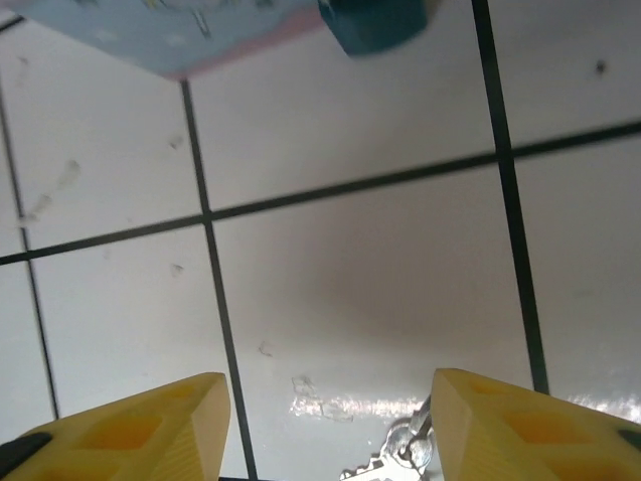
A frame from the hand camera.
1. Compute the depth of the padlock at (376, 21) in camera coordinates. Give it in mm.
101 mm or so.
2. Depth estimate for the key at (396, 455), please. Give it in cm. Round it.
Roughly 13 cm.
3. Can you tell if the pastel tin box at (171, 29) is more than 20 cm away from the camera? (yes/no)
No.
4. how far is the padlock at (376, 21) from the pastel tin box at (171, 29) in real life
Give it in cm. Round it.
roughly 6 cm
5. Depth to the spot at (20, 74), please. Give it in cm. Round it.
Depth: 17 cm.
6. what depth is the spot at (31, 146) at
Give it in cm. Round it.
17 cm, roughly.
